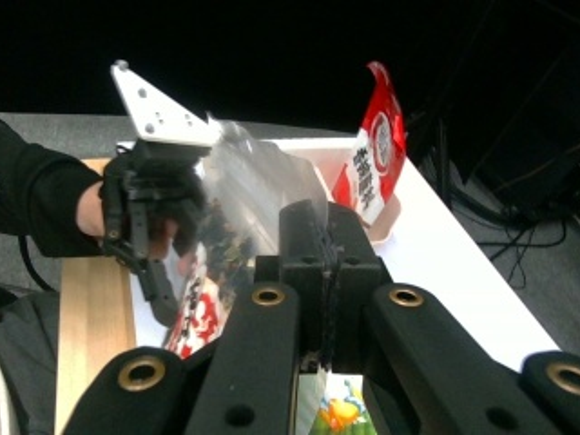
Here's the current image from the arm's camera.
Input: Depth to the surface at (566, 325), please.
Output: 1412mm.
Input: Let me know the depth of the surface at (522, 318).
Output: 530mm.
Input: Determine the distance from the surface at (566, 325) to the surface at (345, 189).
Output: 1307mm.
